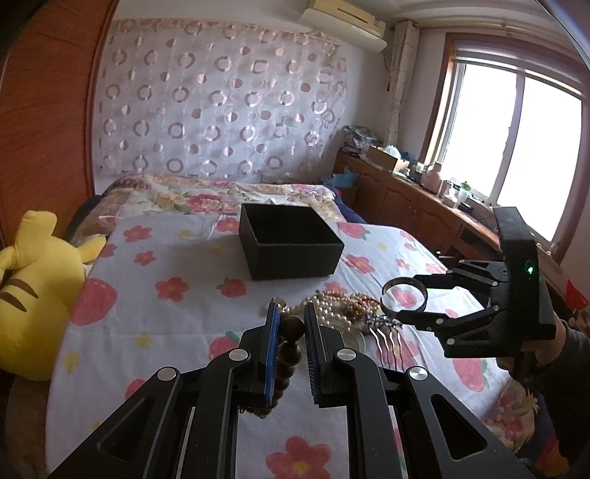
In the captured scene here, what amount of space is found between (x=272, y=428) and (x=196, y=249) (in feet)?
0.885

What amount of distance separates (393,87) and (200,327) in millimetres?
2484

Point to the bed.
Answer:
[171, 309]

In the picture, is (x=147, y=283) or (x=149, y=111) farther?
(x=149, y=111)

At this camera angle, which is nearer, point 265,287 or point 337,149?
point 265,287

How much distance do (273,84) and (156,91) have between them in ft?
3.307

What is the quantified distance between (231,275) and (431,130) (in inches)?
85.48

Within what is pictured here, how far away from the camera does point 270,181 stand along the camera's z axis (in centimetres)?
223.6

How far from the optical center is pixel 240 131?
1873mm

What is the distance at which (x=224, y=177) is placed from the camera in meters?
2.049

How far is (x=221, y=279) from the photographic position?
0.958ft

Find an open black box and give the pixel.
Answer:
(291, 242)

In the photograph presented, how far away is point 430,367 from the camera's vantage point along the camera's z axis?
22.7cm

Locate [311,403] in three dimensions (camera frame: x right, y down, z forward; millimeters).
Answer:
(16, 149, 175)

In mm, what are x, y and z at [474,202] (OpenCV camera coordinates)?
(1357, -302, 1374)

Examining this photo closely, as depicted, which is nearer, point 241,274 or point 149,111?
point 241,274

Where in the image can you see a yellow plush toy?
(30, 290)

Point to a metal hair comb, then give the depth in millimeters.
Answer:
[386,337], 263 millimeters

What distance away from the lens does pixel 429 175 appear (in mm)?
1586

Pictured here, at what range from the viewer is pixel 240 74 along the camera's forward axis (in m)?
1.584

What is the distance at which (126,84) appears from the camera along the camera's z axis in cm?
122.2
